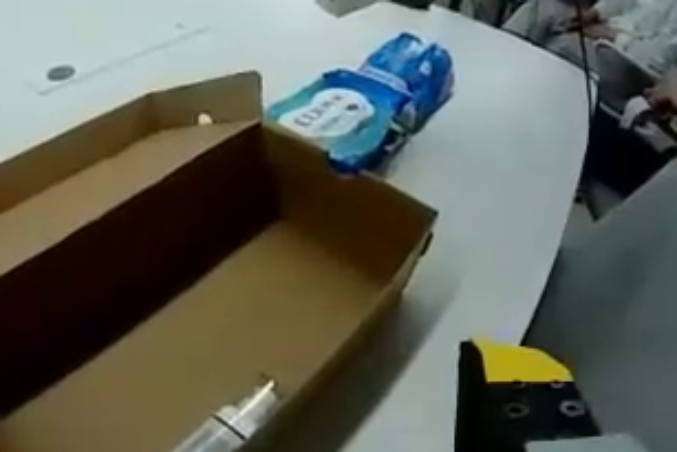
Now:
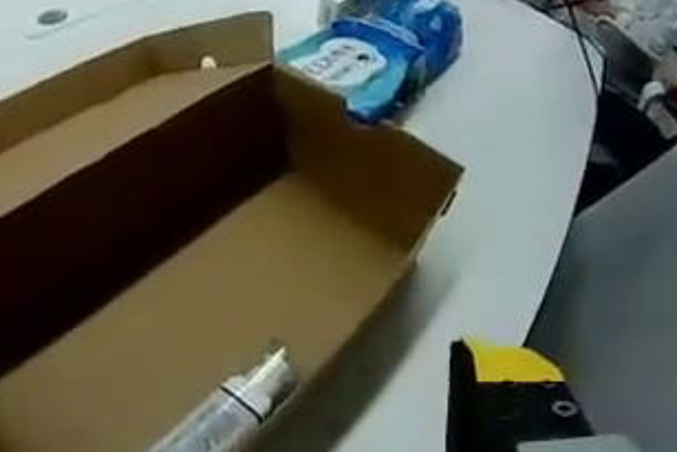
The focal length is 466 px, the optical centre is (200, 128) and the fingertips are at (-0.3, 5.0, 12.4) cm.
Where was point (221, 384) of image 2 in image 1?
[214, 414]
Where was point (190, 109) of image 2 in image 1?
[187, 165]
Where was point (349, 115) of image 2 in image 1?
[332, 167]
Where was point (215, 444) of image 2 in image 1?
out of view
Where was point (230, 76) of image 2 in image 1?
[224, 133]
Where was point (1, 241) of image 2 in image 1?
[18, 287]
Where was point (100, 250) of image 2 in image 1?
[107, 294]
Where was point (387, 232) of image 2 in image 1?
[369, 272]
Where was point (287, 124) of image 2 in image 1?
[276, 177]
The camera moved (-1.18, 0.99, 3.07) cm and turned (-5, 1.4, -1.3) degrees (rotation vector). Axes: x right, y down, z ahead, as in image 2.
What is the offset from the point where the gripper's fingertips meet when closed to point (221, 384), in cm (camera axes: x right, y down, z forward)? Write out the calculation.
In image 1: (214, 414)
Lens distortion: too large to triangulate
Estimated depth ≈ 23.3 cm
Right of the camera ≈ 1.2 cm
Down from the camera ≈ 14.4 cm
Offset = (right, down, depth) - fingertips = (1.2, 14.4, 23.3) - (-0.3, 5.0, 12.4) = (1.5, 9.4, 10.9) cm
Between the fingers? no
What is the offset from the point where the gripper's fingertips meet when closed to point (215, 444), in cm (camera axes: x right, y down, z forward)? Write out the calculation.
In image 1: out of view, so can't triangulate
Estimated depth ≈ 18.3 cm
Right of the camera ≈ 0.7 cm
Down from the camera ≈ 14.9 cm
Offset = (right, down, depth) - fingertips = (0.7, 14.9, 18.3) - (-0.3, 5.0, 12.4) = (1.0, 9.9, 5.9) cm
Between the fingers? no
